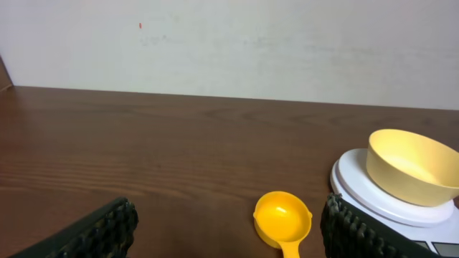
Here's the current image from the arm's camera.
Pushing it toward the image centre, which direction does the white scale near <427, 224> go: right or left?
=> Left
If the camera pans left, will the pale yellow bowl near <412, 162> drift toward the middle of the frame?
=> No
